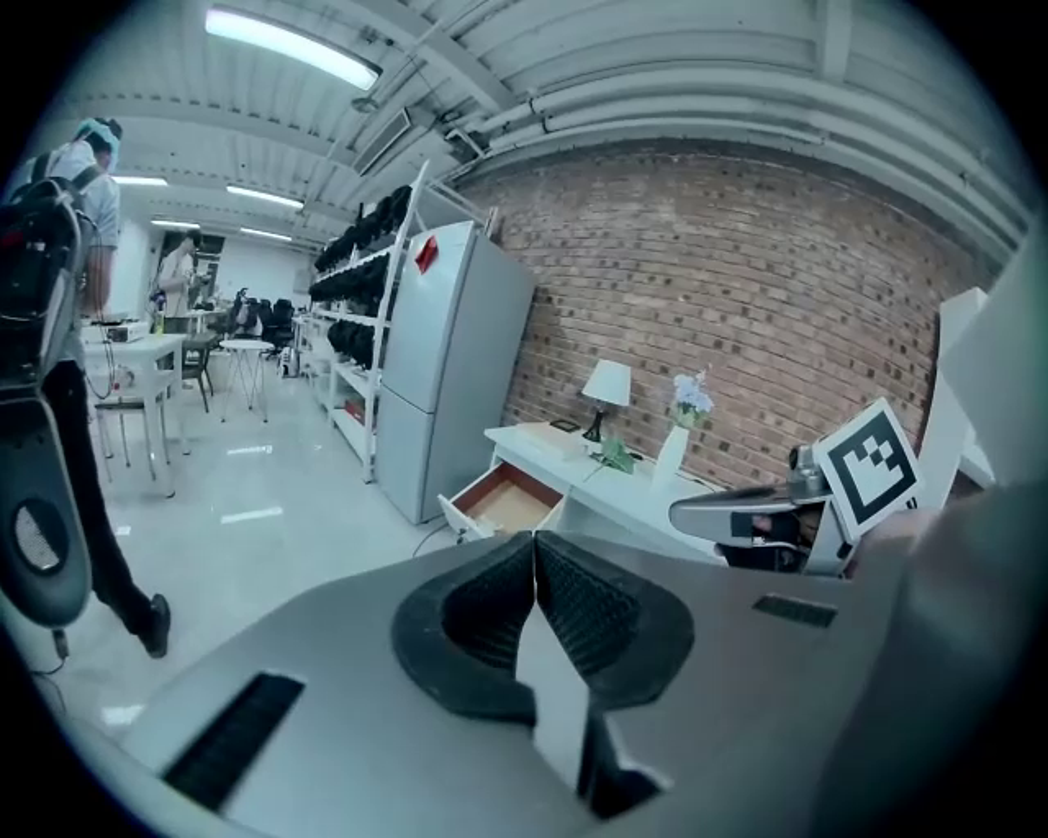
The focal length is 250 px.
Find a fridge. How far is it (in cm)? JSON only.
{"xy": [460, 313], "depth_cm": 102.2}
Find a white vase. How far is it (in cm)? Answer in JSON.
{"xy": [675, 446], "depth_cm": 73.8}
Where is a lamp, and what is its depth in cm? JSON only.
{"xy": [609, 380], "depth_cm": 101.9}
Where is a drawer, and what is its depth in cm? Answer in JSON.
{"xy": [503, 501], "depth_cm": 92.1}
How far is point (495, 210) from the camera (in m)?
1.49
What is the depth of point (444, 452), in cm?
124.9
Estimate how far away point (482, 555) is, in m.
0.08
